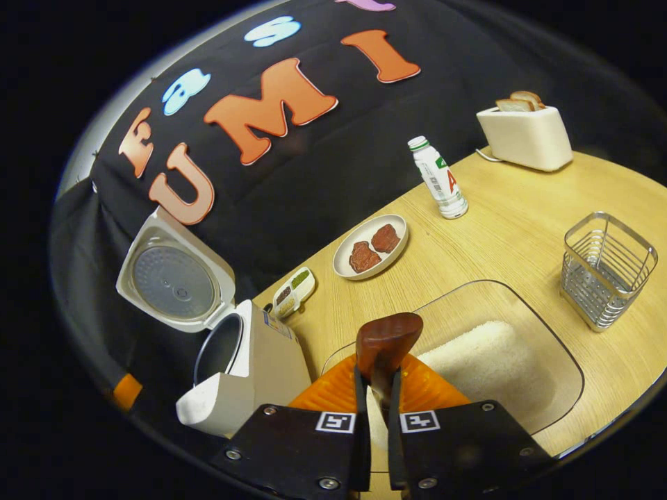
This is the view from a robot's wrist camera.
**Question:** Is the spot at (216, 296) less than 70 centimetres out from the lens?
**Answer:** Yes

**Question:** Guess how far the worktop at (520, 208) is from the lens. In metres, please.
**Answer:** 0.296 metres

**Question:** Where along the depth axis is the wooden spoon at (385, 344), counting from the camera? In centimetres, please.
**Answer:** 8.6 centimetres

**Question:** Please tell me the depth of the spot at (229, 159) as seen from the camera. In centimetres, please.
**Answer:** 65.1 centimetres

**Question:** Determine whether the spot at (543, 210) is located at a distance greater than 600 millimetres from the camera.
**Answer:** No

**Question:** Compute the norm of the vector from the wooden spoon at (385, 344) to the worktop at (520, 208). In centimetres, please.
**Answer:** 40.6 centimetres

